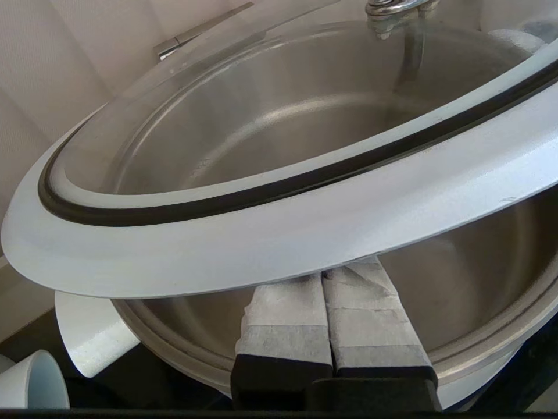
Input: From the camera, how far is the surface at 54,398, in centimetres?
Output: 23.3 centimetres
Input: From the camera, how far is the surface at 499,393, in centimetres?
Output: 24.8 centimetres
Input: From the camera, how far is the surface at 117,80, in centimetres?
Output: 37.9 centimetres
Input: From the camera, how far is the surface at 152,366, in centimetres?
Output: 29.3 centimetres
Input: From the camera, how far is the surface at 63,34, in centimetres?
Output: 33.6 centimetres
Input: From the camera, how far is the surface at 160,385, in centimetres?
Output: 28.4 centimetres
